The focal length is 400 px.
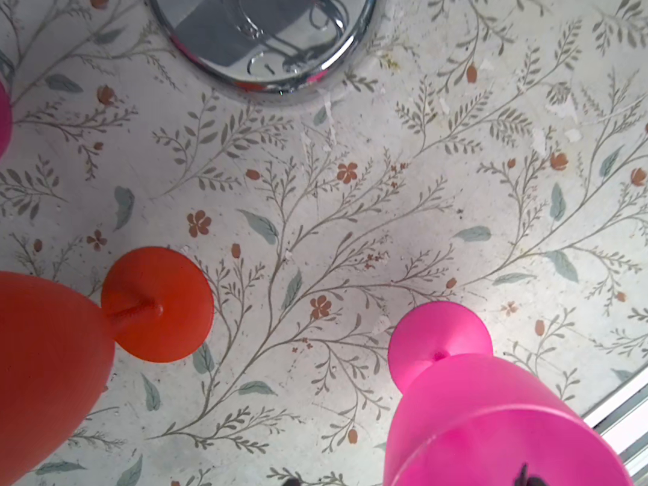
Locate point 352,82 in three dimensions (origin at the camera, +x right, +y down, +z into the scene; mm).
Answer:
(21, -98, 274)

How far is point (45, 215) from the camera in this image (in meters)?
0.316

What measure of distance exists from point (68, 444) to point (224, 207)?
0.195 meters

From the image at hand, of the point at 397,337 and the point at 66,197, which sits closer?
the point at 397,337

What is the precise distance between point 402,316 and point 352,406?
0.072 metres

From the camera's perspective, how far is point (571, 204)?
9.91 inches

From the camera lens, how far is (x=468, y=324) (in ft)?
0.882

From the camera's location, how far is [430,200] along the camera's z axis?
0.883 feet

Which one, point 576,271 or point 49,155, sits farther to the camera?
point 49,155

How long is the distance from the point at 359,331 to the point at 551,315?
0.450ft

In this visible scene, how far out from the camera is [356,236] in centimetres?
28.0

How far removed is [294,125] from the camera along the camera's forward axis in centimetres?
28.3

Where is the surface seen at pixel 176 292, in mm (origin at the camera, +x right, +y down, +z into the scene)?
(-95, 33, 302)

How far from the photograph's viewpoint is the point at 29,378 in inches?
6.28

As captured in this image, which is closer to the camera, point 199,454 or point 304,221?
point 304,221

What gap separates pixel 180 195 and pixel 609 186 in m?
0.291

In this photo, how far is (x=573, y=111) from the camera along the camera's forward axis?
0.249 m
